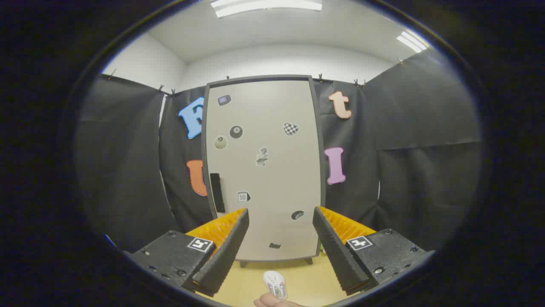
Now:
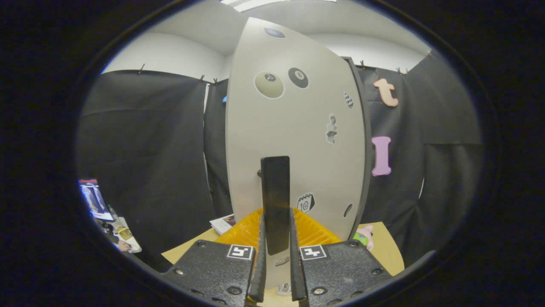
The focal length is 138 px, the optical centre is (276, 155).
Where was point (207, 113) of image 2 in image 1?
[163, 127]
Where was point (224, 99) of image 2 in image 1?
[179, 115]
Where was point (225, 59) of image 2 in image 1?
[186, 68]
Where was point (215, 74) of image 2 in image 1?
[173, 85]
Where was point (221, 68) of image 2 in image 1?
[181, 77]
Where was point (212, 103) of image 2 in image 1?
[167, 117]
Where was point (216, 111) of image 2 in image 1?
[171, 125]
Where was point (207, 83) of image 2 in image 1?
[165, 94]
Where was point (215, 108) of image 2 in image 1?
[171, 122]
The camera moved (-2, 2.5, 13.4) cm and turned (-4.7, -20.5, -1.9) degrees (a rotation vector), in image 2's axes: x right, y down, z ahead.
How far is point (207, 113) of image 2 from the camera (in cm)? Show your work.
Same point in image 1: (163, 127)
Lens distortion: too large to triangulate
Estimated depth ≈ 114.0 cm
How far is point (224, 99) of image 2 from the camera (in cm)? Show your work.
Same point in image 1: (179, 115)
Lens distortion: too large to triangulate
Estimated depth ≈ 112.8 cm
